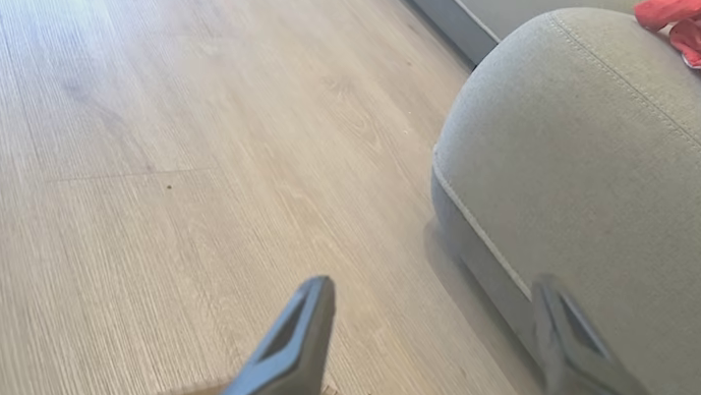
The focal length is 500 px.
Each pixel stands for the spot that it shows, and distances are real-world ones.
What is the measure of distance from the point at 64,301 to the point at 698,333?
0.56 m

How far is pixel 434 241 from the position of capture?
700 millimetres

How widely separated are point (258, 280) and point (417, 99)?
0.55 m

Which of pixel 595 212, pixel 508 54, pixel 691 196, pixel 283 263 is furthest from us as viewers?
pixel 283 263

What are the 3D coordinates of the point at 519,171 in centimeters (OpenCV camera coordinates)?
(17.6, -2.8, 50.4)

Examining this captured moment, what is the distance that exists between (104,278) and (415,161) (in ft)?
1.58

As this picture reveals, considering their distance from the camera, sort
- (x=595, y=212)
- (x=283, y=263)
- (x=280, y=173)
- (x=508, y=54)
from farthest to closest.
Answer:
1. (x=280, y=173)
2. (x=283, y=263)
3. (x=508, y=54)
4. (x=595, y=212)

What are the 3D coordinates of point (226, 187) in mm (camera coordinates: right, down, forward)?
(-152, -11, 663)

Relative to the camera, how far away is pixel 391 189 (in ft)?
2.49

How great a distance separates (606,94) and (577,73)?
0.04 m

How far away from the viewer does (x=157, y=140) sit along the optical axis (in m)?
0.68

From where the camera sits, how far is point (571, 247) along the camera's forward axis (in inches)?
18.07

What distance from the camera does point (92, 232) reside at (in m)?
0.56

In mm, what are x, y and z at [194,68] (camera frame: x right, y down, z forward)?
(-232, -195, 823)

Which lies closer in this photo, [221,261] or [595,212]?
[595,212]

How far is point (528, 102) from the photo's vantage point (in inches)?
19.27

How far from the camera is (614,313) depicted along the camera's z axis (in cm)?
42.6

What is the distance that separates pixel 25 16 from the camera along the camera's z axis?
2.576ft

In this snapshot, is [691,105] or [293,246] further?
[293,246]

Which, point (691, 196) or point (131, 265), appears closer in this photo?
point (691, 196)

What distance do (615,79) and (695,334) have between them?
23.9 cm

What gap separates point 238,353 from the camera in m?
0.50

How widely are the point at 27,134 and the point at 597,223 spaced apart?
628 mm
